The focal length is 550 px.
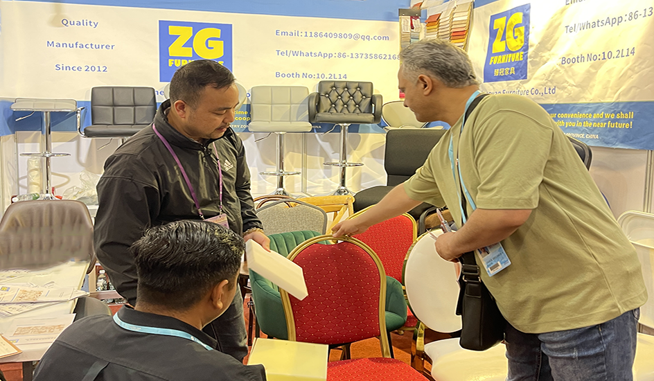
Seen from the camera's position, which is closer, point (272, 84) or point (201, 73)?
point (201, 73)

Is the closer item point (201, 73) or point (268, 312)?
point (201, 73)

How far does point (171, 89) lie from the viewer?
173 centimetres

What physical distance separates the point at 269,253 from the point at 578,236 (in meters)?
0.82

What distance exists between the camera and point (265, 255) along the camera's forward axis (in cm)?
146

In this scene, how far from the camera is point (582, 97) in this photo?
4.13 m

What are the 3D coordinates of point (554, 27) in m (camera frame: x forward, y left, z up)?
(4.46, -1.85, 1.32)

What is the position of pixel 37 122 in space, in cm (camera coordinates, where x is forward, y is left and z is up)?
(604, 319, 75)

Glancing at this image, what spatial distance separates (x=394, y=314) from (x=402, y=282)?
251 millimetres

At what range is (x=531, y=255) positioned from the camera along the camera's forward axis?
1.38m

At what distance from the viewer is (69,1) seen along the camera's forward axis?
6.05 metres

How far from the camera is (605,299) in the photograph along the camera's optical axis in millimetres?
1333

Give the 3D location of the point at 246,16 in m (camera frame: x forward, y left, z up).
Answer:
(6.54, 0.95, 2.07)

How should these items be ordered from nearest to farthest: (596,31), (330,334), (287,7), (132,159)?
(132,159), (330,334), (596,31), (287,7)

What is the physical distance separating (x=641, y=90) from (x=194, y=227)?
342 cm

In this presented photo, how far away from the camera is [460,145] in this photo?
1.46 meters

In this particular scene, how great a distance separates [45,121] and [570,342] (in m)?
5.45

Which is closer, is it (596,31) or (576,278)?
(576,278)

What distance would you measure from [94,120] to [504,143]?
209 inches

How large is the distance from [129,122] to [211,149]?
14.2 ft

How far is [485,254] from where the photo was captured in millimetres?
1451

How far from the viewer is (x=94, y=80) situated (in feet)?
20.4

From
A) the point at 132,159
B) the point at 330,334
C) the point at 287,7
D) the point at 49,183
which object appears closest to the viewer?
the point at 132,159
